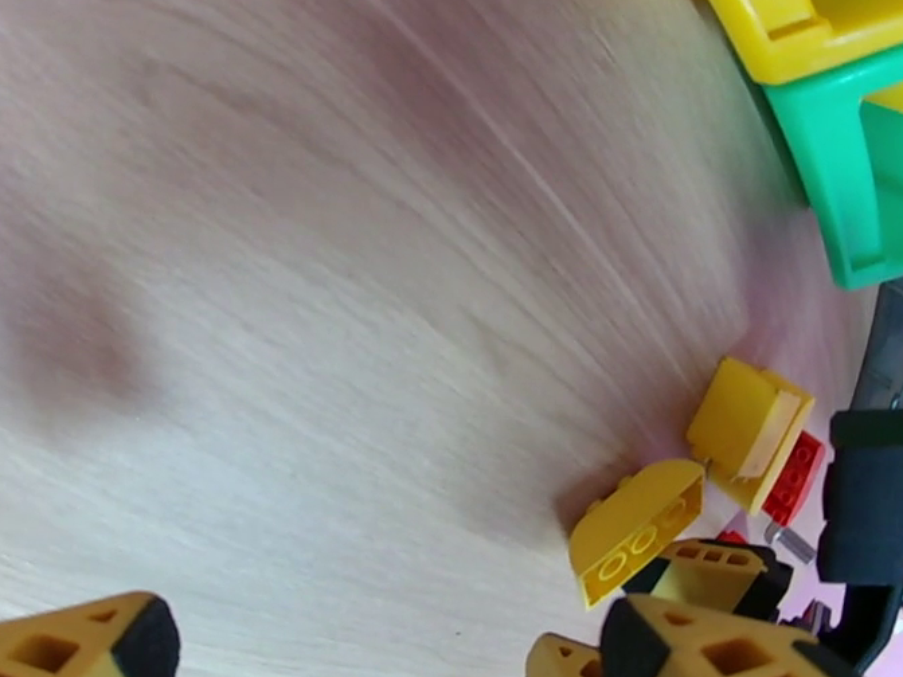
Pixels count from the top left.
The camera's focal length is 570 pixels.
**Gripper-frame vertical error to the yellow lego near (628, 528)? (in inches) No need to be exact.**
down 2 in

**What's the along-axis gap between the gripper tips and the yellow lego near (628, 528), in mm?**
around 72 mm

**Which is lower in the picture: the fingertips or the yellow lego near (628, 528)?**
the fingertips

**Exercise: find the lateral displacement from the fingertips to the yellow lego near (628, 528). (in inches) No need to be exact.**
right 3 in

